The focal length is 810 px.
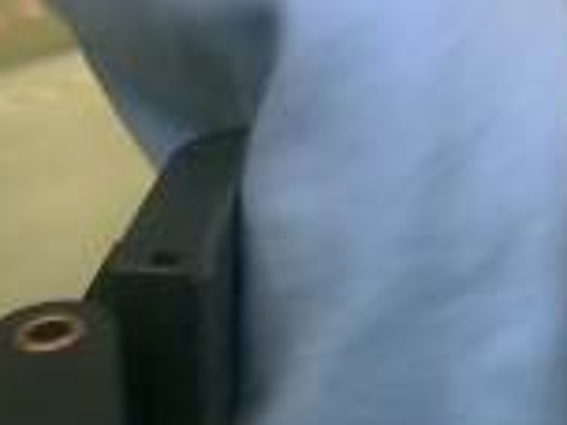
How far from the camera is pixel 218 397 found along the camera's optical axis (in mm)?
78

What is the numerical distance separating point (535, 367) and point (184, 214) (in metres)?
0.039

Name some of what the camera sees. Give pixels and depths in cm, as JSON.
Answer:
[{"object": "blue cloth", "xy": [401, 184], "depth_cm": 8.5}]

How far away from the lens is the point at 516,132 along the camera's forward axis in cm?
9.0

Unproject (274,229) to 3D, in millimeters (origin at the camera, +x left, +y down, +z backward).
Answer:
(1, 2, -85)

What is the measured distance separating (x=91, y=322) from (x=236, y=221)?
0.80 inches

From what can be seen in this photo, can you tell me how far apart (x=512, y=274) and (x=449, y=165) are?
1.3cm

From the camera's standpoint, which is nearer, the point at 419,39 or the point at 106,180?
the point at 419,39

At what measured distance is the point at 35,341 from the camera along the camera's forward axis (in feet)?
0.231

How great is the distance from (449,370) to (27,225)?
0.602ft

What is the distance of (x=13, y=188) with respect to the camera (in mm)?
249

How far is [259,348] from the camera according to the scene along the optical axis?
0.085 meters

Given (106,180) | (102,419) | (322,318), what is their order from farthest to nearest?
(106,180)
(322,318)
(102,419)

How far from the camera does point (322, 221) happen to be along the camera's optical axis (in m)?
0.084

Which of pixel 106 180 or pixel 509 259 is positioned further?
pixel 106 180

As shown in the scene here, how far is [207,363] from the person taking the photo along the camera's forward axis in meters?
0.075

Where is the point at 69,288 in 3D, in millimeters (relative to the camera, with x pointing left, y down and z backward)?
(59, 21, -232)

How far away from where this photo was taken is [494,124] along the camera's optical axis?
0.291ft
